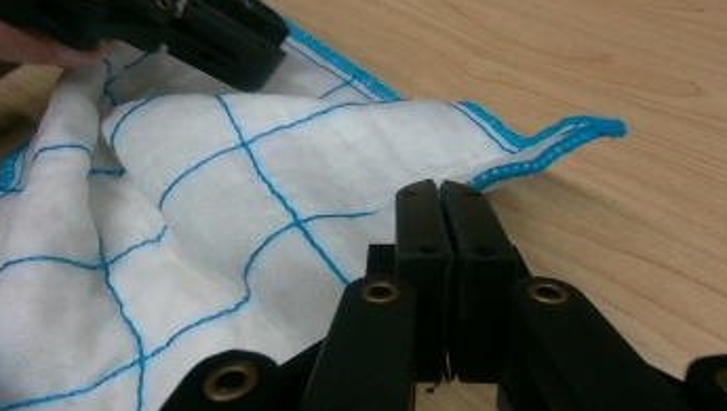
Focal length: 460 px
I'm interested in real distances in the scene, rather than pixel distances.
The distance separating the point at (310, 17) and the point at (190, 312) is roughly 18.4cm.
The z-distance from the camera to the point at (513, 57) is 22.2cm.
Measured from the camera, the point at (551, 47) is 22.4cm away.
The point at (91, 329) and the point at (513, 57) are 20.7cm apart.
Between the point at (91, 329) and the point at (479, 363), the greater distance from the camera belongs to the point at (91, 329).
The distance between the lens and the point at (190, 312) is 14.6cm.
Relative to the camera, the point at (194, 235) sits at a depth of 15.5cm.
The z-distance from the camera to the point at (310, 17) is 26.2cm.
